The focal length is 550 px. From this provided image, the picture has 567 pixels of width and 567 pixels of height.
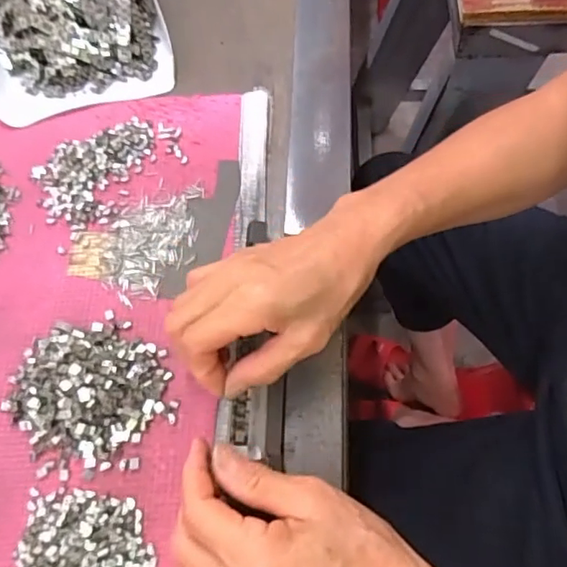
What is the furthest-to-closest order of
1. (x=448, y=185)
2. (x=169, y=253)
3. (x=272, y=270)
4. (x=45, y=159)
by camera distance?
(x=45, y=159) > (x=169, y=253) > (x=448, y=185) > (x=272, y=270)

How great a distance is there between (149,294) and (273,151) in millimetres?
146

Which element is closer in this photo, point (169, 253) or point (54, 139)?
point (169, 253)

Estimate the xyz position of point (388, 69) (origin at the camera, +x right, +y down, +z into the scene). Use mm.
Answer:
(196, -399, 958)

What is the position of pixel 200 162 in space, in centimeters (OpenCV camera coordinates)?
(-6.3, -9.8, 42.9)

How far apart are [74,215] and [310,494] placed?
0.869 feet

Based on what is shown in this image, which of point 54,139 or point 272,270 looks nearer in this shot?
point 272,270

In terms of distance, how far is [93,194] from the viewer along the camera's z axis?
16.84 inches

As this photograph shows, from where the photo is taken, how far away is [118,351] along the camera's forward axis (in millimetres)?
377

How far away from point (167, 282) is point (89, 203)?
0.306 ft

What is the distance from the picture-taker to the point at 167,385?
371mm

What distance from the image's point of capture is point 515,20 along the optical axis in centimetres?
51.0

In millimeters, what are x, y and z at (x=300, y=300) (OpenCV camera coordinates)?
(10, 6, 298)

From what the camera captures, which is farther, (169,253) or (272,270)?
(169,253)

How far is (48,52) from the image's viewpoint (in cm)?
46.0

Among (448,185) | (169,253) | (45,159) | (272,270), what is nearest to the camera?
(272,270)

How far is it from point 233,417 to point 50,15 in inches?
14.03

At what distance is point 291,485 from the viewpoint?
0.999ft

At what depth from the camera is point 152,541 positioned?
34.3 cm

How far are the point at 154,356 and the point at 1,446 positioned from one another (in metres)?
0.104

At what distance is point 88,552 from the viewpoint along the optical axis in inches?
13.41

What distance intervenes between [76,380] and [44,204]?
148mm

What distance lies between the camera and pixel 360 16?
55.39 inches
